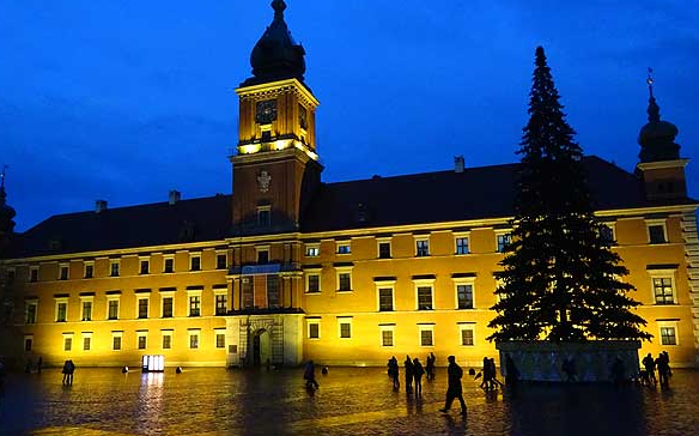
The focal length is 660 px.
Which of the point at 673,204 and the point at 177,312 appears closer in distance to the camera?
the point at 673,204

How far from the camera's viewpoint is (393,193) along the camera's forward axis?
5315cm

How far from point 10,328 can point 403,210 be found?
1509 inches

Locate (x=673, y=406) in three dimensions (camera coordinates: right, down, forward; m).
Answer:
(9.55, 5.56, 19.56)

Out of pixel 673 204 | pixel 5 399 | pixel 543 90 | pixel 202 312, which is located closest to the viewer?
pixel 5 399

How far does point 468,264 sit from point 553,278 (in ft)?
56.1

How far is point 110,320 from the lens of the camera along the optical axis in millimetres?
56482

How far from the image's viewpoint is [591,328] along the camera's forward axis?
2856 centimetres

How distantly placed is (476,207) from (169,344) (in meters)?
27.1

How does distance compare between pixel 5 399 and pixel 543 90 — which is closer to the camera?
pixel 5 399

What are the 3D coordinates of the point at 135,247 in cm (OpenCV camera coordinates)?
(-1847, 253, 5652)

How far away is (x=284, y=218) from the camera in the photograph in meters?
51.5

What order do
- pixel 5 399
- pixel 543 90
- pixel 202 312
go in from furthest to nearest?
pixel 202 312
pixel 543 90
pixel 5 399

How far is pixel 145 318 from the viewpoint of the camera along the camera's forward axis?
55.2 meters

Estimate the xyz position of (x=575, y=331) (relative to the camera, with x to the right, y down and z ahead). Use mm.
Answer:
(9746, 4885, 28552)

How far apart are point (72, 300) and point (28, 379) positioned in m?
18.5

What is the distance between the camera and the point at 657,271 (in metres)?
42.4

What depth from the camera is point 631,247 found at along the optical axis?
43332mm

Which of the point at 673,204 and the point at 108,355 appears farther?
the point at 108,355

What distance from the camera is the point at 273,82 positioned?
177ft

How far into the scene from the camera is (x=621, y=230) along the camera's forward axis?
144 ft

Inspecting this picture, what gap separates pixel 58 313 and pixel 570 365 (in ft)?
157

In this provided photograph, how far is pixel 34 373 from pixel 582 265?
41084mm
